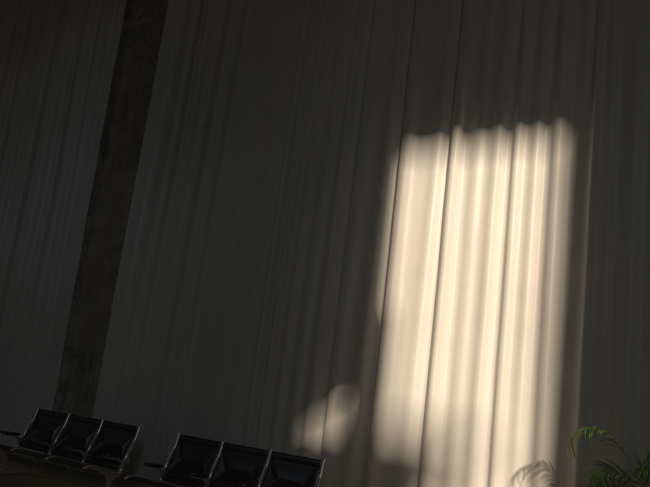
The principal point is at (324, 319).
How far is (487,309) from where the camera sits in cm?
557

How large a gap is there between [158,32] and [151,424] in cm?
615

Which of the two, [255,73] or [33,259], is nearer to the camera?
[255,73]

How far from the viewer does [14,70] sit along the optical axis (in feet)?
33.5

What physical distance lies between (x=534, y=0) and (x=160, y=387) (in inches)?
247

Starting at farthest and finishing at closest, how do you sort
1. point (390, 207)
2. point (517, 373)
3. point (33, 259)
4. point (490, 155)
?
1. point (33, 259)
2. point (390, 207)
3. point (490, 155)
4. point (517, 373)

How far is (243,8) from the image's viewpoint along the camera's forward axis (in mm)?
7814

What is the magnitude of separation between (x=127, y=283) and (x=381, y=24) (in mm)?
4783

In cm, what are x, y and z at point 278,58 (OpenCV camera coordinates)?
(-62, -346, 740)

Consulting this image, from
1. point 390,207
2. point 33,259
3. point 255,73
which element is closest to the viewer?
point 390,207

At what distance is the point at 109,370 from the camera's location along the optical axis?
25.6 feet

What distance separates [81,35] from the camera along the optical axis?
371 inches

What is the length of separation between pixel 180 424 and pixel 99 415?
4.74 feet

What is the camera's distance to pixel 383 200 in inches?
248

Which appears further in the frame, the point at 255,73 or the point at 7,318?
the point at 7,318

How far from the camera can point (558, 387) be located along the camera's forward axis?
17.0 ft

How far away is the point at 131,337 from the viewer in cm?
777

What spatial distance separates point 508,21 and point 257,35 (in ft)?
11.1

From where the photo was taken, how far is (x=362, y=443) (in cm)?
597

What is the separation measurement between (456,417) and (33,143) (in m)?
8.38

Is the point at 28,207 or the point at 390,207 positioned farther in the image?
the point at 28,207

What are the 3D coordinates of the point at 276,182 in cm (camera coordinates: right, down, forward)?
(-62, -173, 707)

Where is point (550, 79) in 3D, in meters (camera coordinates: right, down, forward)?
(2.32, -2.47, 5.75)
